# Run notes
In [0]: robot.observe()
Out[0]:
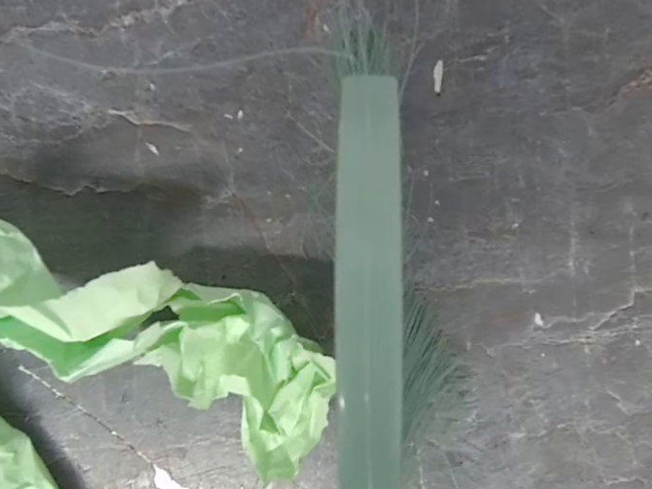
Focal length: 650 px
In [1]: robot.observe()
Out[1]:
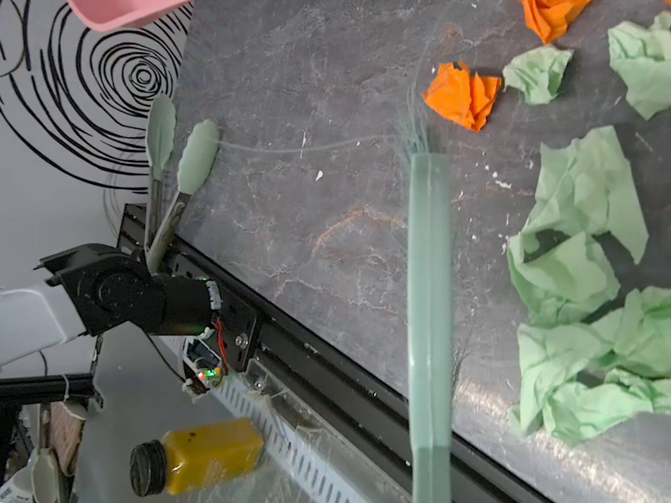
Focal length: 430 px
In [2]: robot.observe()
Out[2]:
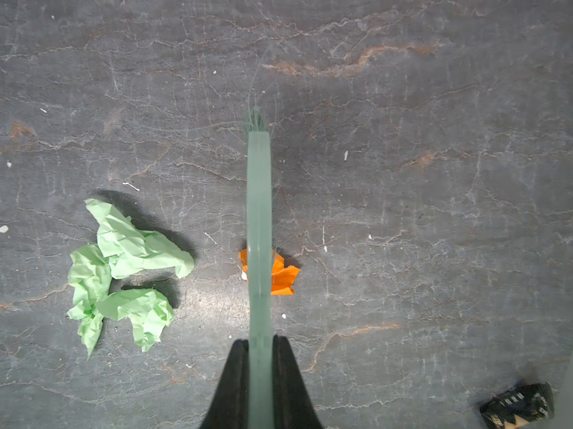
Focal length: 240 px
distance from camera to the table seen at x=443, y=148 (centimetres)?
26.8 cm
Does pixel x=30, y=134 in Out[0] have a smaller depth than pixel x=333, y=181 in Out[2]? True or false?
True
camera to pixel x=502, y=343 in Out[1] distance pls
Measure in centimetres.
28.4 cm
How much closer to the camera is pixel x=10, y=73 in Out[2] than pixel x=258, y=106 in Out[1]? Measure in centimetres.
37.9 cm
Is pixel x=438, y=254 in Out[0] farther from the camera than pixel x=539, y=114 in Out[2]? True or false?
False
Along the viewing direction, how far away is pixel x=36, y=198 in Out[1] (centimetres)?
73.3 cm
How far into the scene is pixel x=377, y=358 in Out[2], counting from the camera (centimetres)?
27.7 cm
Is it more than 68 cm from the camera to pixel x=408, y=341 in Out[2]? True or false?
False
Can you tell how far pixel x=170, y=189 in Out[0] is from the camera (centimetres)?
20.2 cm
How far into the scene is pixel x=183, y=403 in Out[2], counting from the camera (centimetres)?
23.5 cm
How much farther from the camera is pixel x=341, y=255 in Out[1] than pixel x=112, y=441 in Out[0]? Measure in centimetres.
20.5 cm
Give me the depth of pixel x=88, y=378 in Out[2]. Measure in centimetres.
21.3 cm
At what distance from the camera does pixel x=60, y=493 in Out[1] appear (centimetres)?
83.3 cm
